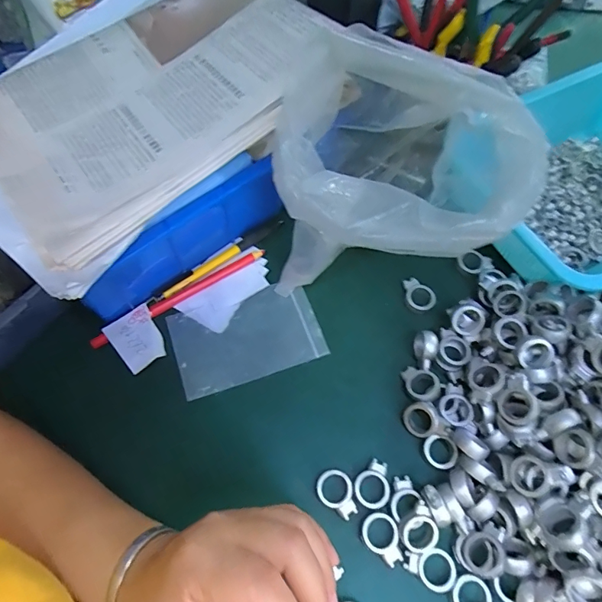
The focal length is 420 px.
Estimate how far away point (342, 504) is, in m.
0.308
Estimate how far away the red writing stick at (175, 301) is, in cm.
38.4
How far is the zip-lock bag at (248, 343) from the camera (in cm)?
37.0
